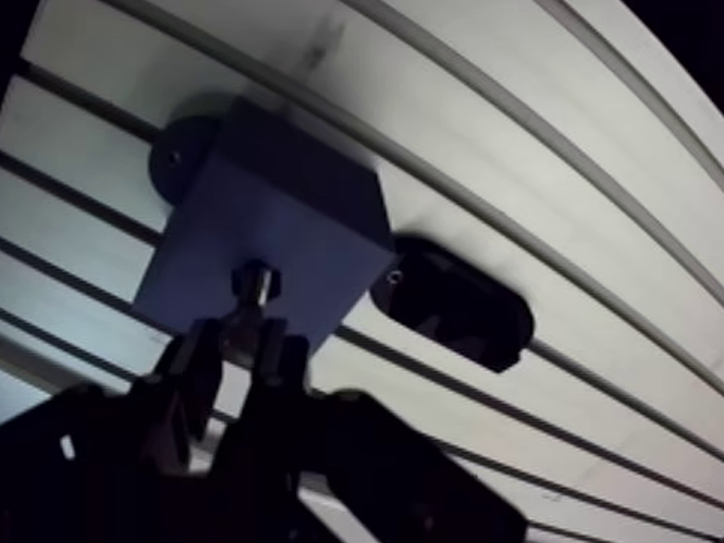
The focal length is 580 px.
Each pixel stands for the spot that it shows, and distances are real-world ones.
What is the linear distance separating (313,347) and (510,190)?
0.13 m

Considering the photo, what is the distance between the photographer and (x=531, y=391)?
1.163 ft

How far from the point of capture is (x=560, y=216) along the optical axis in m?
0.28

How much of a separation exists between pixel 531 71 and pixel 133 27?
0.581 ft

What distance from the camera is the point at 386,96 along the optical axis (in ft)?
0.80

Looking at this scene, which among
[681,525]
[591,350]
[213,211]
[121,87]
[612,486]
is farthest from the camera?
[681,525]

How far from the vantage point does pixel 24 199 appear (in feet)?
0.84

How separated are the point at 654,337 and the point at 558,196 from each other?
0.15 meters

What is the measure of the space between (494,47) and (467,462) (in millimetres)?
285

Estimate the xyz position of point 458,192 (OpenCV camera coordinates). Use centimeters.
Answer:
(4.9, -4.0, 28.5)

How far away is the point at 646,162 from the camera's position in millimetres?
269

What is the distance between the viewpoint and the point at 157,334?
0.31 meters

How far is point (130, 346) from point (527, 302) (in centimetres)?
22.8

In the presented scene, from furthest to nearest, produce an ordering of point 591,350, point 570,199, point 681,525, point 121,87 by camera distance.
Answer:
point 681,525 → point 591,350 → point 570,199 → point 121,87

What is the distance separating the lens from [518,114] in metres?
0.26

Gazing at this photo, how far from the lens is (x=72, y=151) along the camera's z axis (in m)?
0.25

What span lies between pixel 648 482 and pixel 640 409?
0.11m

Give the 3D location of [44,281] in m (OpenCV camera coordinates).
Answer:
(-0.176, 0.005, 0.284)

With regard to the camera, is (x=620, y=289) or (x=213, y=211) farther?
(x=620, y=289)

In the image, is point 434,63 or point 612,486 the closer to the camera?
point 434,63

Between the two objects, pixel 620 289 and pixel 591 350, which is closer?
pixel 620 289

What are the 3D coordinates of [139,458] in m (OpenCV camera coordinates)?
(-0.041, 0.035, 0.097)

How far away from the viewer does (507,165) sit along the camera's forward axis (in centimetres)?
26.7
